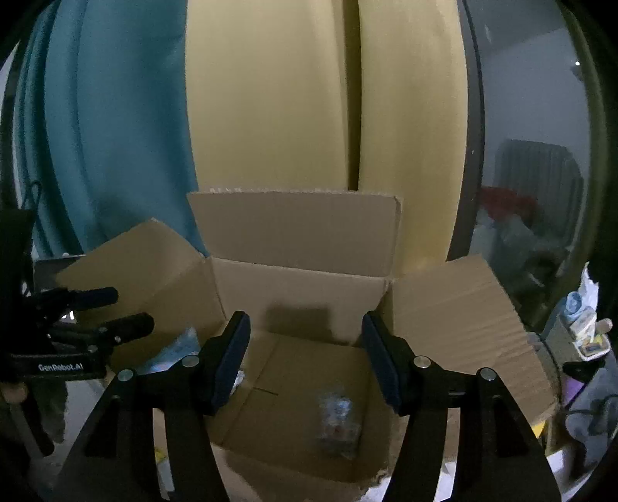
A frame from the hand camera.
1. what is distance between the box near <294, 286> and the blue packet near <182, 348>
In cm, please. Digits only.
17.5
2. what is distance between the point at <189, 81> and the point at <471, 156>
In cm, please. Digits only.
34.8
3. what is distance between the point at <240, 72> and the point at <393, 248>
In cm, please. Digits only.
25.1
4. what is distance between the point at <303, 160> and the point at <237, 246>
In cm, please. Digits only.
15.5
